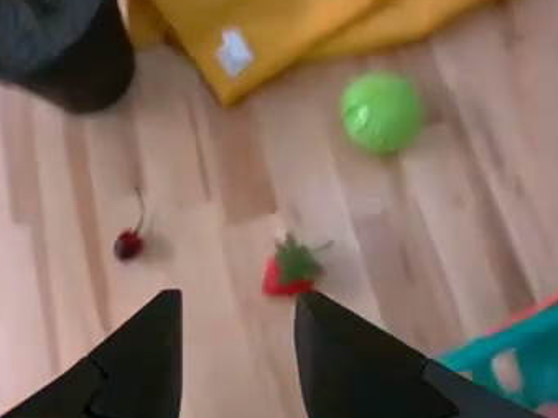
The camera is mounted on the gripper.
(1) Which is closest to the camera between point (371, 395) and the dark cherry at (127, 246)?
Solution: Point (371, 395).
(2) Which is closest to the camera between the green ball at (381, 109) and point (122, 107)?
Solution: The green ball at (381, 109).
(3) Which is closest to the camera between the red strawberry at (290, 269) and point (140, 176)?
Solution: The red strawberry at (290, 269).
